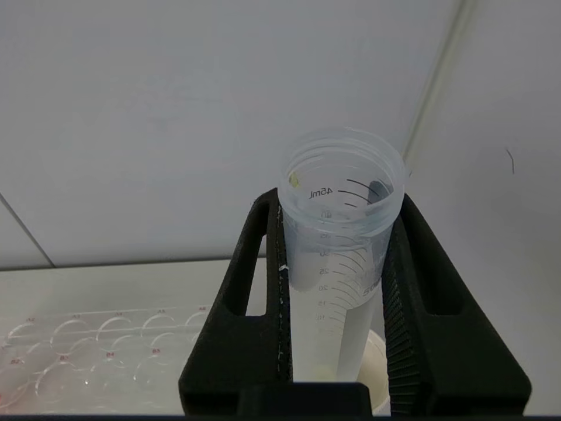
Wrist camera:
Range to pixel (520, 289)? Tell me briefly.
The camera sees pixel (520, 289) at a depth of 0.246 m.
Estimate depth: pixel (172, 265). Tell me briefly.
Pixel (172, 265) is at a depth of 0.466 m.
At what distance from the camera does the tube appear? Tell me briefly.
The distance from the camera to the tube is 0.138 m.
